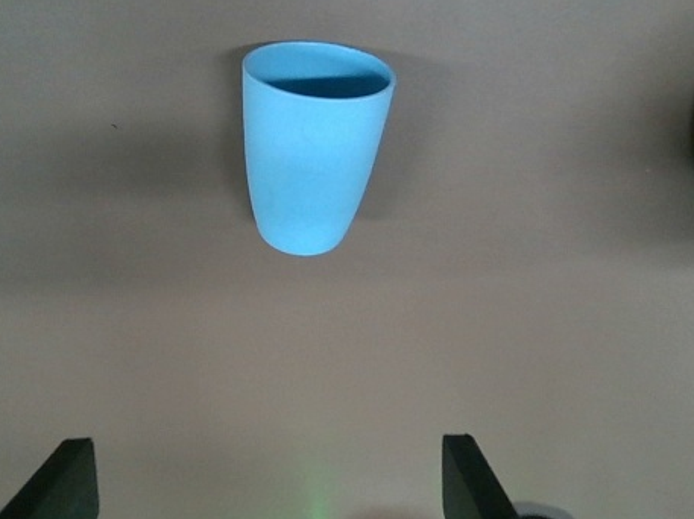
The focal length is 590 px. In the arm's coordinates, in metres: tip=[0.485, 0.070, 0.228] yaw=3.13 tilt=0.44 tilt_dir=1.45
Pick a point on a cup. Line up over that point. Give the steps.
Cup: at (315, 152)
Going straight down, the gripper lands at: (299, 177)
Gap right in the image ≈ 0.008 m
Gap up in the image ≈ 0.015 m
Image right, in the arm's axes = (cos(yaw), sin(yaw)) = (cos(3.13), sin(3.13)) = (-1.000, 0.012)
Image up, in the arm's axes = (-sin(yaw), cos(yaw)) = (-0.012, -1.000)
Move = gap right × image right + gap up × image up = 0.008 × (-1.000, 0.012) + 0.015 × (-0.012, -1.000) = (-0.008, -0.015) m
New position = tip + move = (0.485, 0.070) + (-0.008, -0.015) = (0.477, 0.055) m
Length of the move = √((-0.008)² + (-0.015)²) = 0.017 m
Lined up before the move (within 0.02 m)? 0.017 < 0.02, so yes
